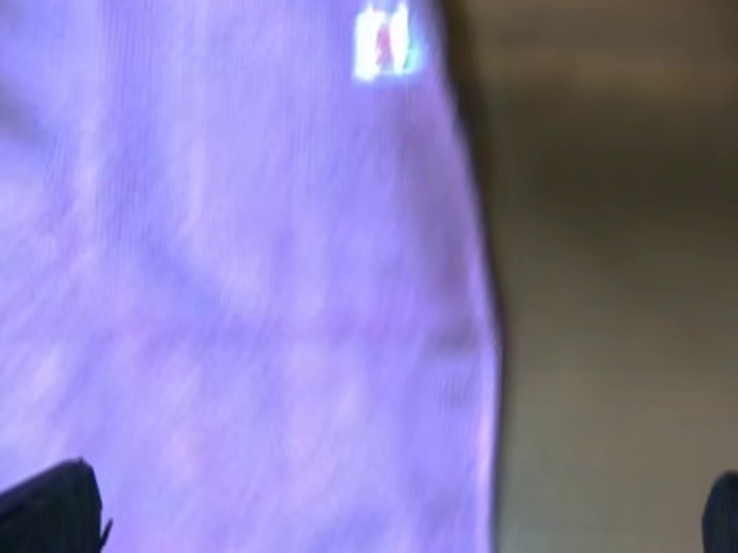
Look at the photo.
Query: At which pixel can you see the small white tag, and how far away, in metres?
Result: 387,39, 0.214 meters
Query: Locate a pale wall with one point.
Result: I can't see the pale wall here.
